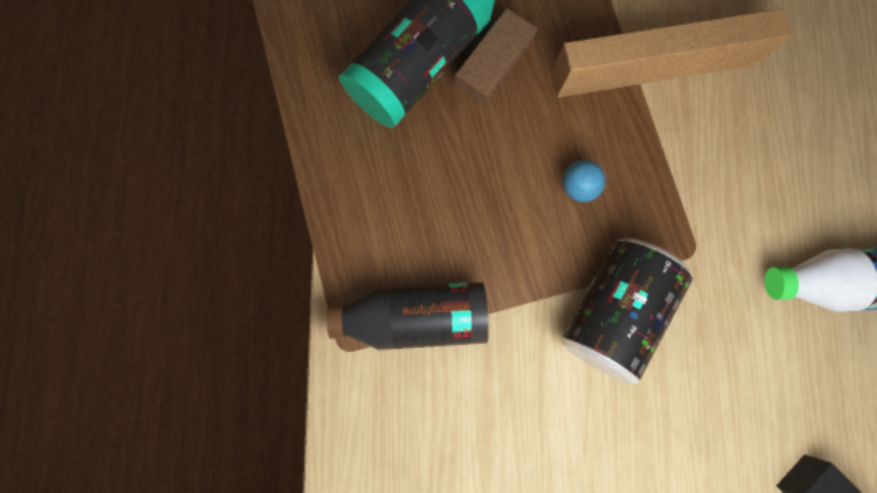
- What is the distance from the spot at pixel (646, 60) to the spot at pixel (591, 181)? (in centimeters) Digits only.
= 12.4
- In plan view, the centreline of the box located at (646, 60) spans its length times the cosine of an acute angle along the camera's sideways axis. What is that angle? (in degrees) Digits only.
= 10
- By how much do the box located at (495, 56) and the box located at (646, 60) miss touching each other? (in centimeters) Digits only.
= 3.4
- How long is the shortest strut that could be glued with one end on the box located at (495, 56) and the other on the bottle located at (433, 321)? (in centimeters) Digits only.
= 18.2
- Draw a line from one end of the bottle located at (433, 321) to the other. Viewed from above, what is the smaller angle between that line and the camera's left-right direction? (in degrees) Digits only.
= 4
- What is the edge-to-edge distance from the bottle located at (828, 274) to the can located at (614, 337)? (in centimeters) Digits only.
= 8.3
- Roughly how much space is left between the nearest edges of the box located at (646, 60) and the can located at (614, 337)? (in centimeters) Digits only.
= 15.8
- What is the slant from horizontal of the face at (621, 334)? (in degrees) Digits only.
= 6
